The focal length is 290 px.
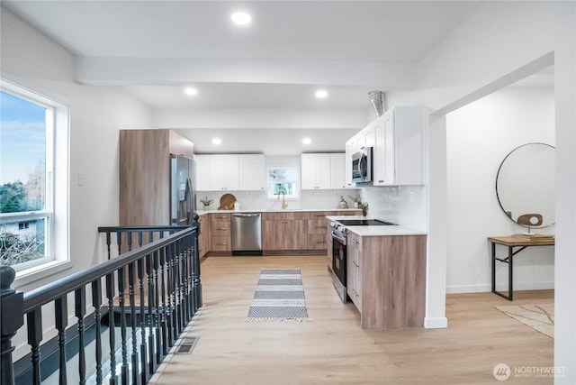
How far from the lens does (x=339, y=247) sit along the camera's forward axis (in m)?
3.65

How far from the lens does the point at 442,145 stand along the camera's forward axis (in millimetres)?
2799

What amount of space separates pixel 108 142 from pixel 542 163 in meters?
5.46

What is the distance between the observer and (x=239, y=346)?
2.43 meters

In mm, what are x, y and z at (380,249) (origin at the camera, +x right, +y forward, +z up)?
(882, 2768, -542)

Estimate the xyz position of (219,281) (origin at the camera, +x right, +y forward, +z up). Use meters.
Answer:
(-1.00, 4.21, -1.30)

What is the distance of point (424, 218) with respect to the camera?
2871 mm

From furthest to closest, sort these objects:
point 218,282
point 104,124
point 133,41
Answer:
point 218,282
point 104,124
point 133,41

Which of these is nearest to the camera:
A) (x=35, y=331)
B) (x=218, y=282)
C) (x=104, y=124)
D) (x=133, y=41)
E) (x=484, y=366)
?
(x=35, y=331)

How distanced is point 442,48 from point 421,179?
1.20 meters

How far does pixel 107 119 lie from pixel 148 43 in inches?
53.1

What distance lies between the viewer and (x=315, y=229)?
5.95 m

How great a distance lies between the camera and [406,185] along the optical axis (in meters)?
2.97

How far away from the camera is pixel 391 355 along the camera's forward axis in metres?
2.30

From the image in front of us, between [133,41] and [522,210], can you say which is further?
[522,210]

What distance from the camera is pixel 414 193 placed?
10.2 feet

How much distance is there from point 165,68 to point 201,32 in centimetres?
68

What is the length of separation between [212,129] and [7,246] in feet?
11.2

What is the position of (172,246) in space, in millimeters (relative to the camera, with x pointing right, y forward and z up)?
(-1006, 2518, -470)

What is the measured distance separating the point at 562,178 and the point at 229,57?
8.99 feet

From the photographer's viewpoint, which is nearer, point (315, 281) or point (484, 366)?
point (484, 366)

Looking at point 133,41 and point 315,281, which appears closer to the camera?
point 133,41

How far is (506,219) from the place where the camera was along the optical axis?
3.76 meters
